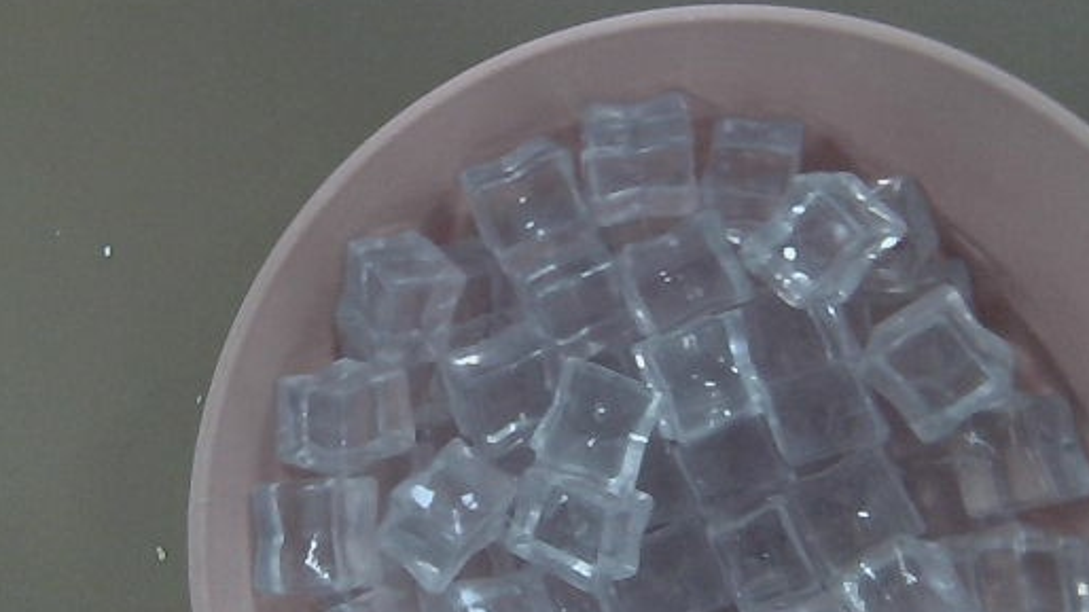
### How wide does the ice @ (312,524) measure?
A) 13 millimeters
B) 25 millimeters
B) 25 millimeters

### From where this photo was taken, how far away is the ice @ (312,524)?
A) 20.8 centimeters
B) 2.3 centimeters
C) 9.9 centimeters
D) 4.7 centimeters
A) 20.8 centimeters

